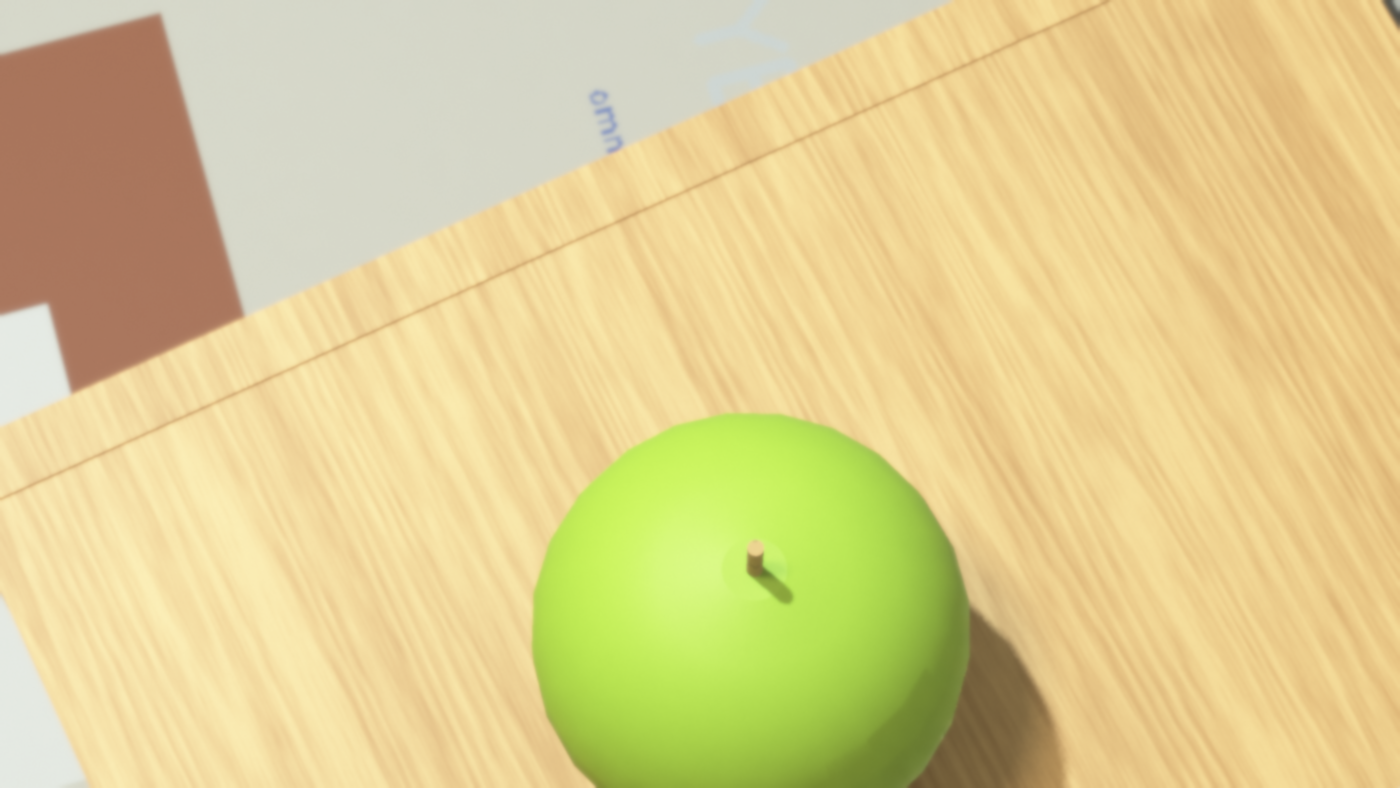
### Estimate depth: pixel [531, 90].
1.23 m.

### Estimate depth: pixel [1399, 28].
1.22 m.

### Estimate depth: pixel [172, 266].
1.21 m.

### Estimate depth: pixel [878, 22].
1.24 m.

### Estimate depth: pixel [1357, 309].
0.71 m.

